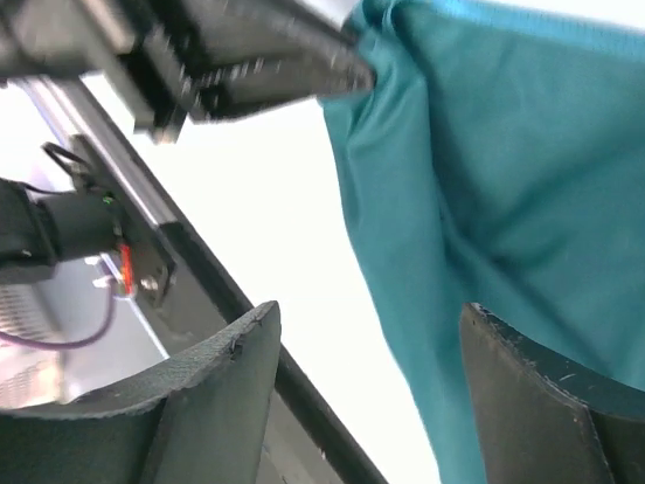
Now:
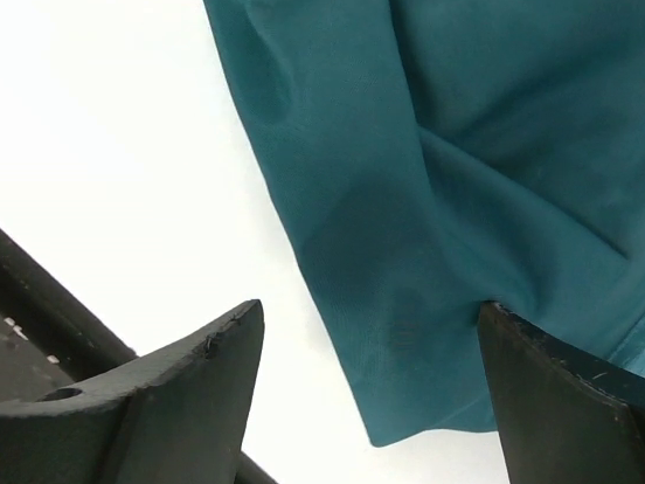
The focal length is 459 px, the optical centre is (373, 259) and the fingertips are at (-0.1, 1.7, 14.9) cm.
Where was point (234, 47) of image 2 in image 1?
[339, 175]
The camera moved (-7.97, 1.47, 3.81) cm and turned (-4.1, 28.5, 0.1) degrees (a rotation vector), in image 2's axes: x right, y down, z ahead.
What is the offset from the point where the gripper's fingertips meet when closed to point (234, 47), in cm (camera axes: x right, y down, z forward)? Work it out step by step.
Same point in image 1: (339, 175)
Lens distortion: small
Without the rotation = (339, 175) rotated by (4.1, -28.5, -0.1) degrees = (74, 121)
Disparity in x = 74 - 234 = -160 px
Pixels from centre = 74 - 373 = -299 px
Depth = (focal length × move right - pixels from centre × move ahead) / disparity = (459 × (-7.97) - (-299) × 3.81) / (-160) = (-3658.23 - (-1139.19)) / (-160) = -2519.04 / (-160) = 15.7 cm
Right of the camera = (x - centre x) × depth / focal length = (234 - 373) × 15.7 / 459 = -4.8 cm
Down from the camera = (y - centre y) × depth / focal length = (47 - 259) × 15.7 / 459 = -7.3 cm
From the fingertips = (right, down, depth) - fingertips = (-4.8, -7.3, 15.7) - (-0.1, 1.7, 14.9) = (-4.7, -9.0, 0.8) cm
Between the fingers? no
